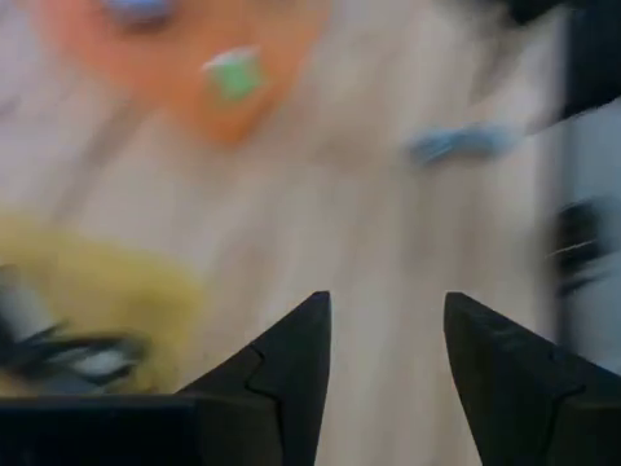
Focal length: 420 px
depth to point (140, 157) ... 306 millimetres
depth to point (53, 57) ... 321 millimetres
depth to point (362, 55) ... 375 millimetres
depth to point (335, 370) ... 279 millimetres
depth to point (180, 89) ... 330 millimetres
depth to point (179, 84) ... 331 millimetres
